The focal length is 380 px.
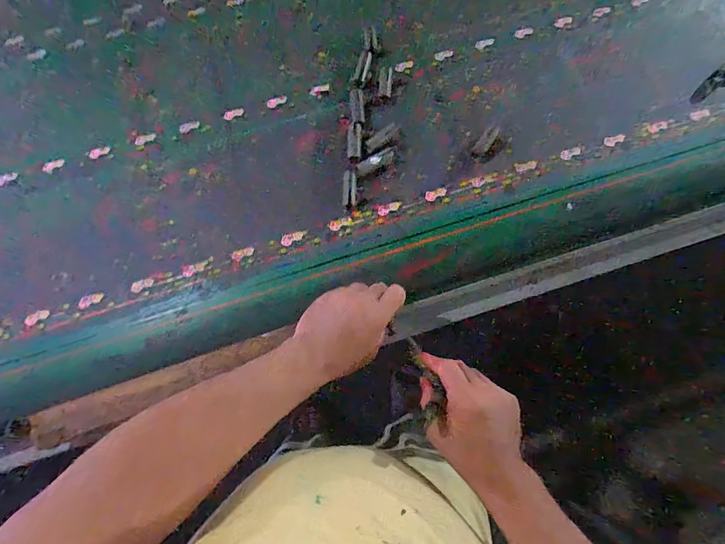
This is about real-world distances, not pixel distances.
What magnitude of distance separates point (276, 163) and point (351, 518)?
1.600 ft

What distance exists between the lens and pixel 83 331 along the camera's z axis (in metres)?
0.530

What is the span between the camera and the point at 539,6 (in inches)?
26.74

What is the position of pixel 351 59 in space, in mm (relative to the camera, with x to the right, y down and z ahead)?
(-19, -358, 635)

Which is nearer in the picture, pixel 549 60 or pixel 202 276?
pixel 202 276

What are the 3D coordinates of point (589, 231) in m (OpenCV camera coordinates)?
(0.330, -0.059, 0.546)

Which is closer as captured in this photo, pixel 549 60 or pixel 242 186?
pixel 242 186

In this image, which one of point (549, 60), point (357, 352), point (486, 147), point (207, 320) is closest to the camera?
point (357, 352)

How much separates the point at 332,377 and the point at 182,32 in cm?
55.5

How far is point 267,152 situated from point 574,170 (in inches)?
18.83

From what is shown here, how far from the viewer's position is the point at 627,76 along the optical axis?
0.640 meters

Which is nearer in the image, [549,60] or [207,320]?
[207,320]

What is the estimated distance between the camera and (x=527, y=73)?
0.647 metres

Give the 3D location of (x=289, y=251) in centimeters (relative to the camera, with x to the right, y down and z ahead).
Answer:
(-11.0, -3.0, 56.3)

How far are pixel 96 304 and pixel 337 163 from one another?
408 mm

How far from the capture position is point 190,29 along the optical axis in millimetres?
572

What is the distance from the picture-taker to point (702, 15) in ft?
2.183

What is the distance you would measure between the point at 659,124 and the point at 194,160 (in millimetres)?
747

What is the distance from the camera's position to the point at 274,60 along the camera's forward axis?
0.630m

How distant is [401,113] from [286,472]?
539 mm

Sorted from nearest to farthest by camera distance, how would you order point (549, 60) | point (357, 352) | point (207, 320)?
1. point (357, 352)
2. point (207, 320)
3. point (549, 60)

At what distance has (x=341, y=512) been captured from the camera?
0.303 m

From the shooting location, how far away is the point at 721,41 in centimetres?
64.2
